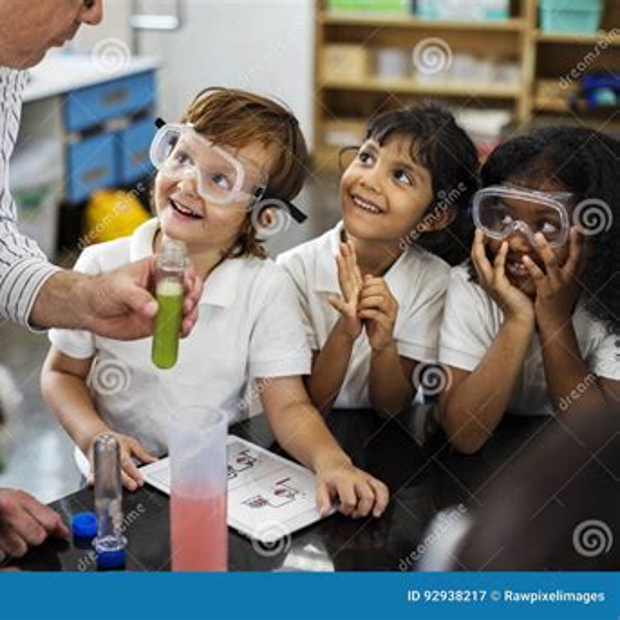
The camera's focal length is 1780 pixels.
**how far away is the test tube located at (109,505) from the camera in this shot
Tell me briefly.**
Close to 1.85 m.

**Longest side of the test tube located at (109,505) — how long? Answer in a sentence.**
I'd guess 0.14 m.

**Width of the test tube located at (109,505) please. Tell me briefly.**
0.03 m wide.

